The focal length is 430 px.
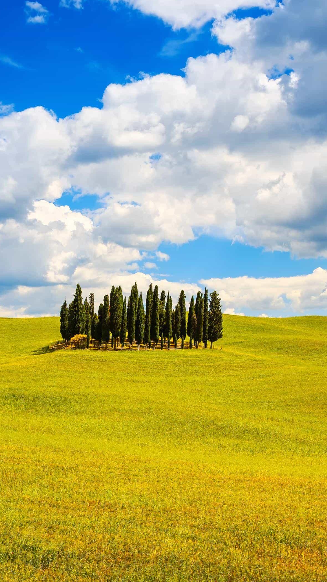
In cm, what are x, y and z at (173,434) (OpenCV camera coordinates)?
(86, 1205, 3560)

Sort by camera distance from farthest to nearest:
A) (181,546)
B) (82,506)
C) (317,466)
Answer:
(317,466)
(82,506)
(181,546)

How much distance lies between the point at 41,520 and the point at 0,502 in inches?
101

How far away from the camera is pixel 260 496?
1837cm

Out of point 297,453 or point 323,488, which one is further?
point 297,453

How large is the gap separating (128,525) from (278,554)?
480 cm

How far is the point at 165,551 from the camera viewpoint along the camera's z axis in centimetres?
1188

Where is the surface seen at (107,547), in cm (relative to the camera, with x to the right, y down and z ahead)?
(-159, 738, 1213)

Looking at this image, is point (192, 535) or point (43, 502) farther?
point (43, 502)

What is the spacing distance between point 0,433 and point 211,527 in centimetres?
2441

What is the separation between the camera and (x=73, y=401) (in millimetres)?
45382

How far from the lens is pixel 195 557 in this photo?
455 inches

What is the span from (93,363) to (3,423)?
3361 centimetres

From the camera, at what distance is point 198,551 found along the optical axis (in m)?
12.0

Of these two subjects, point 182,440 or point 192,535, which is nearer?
point 192,535

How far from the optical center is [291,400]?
4941 centimetres

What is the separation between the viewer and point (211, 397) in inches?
2029

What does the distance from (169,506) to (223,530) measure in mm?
2977

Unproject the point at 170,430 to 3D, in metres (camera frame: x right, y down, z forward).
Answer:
(0.60, 12.07, 36.51)

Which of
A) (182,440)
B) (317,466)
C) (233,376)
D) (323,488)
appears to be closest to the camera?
(323,488)

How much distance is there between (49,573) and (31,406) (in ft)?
114

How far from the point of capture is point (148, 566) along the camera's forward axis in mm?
10945

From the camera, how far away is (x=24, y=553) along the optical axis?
11.7m
